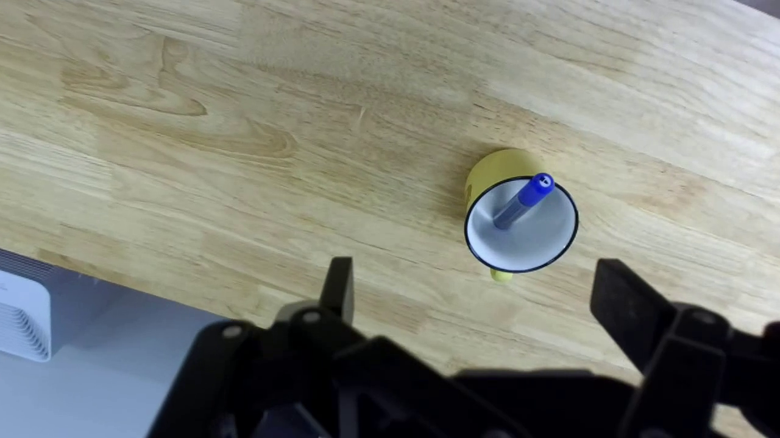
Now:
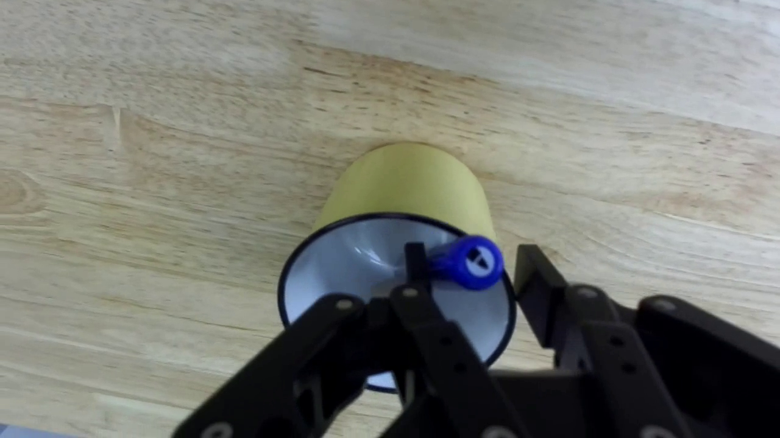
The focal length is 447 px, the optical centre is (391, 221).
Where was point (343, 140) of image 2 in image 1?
[481, 143]
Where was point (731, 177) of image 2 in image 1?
[673, 191]
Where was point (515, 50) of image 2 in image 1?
[581, 112]
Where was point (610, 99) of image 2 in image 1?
[621, 143]
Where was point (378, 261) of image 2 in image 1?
[485, 214]
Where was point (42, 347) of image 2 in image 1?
[241, 246]
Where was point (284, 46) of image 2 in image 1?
[467, 92]
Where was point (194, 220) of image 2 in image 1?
[380, 176]
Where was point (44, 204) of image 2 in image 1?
[293, 154]
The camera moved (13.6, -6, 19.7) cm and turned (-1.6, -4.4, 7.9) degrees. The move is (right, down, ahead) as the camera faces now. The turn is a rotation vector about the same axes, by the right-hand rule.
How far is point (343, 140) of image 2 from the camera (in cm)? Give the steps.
In image 1: (481, 143)
Lens distortion: small
Without the rotation = (481, 143) rotated by (1.6, 4.4, -7.9) degrees = (505, 114)
Disparity in x = 505 - 343 = 162 px
Pixels from centre = 505 - 391 = 114 px
Depth = (focal length * move right - pixels from centre * move ahead) / disparity = (447 * 13.6 - 114 * 19.7) / 162 = (6079.2 - 2245.8) / 162 = 3833.4 / 162 = 23.7 cm
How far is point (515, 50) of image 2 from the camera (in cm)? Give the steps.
In image 1: (581, 112)
Lens distortion: small
Without the rotation = (581, 112) rotated by (1.6, 4.4, -7.9) degrees = (606, 66)
Disparity in x = 606 - 515 = 91 px
Pixels from centre = 606 - 391 = 215 px
Depth = (focal length * move right - pixels from centre * move ahead) / disparity = (447 * 13.6 - 215 * 19.7) / 91 = (6079.2 - 4235.5) / 91 = 1843.7 / 91 = 20.3 cm
